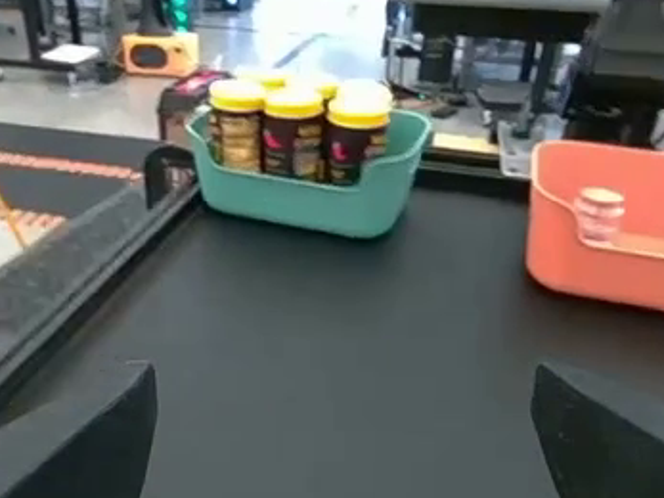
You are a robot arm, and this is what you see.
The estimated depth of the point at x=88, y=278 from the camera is 0.4 m.
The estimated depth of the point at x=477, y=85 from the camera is 3.5 m.
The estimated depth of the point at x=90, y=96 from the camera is 3.8 m.
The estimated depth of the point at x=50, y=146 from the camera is 3.0 m.
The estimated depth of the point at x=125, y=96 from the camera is 3.8 m.
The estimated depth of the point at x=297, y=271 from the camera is 0.5 m.
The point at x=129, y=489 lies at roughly 0.1 m from the camera.
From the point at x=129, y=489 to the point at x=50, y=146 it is 3.3 m.
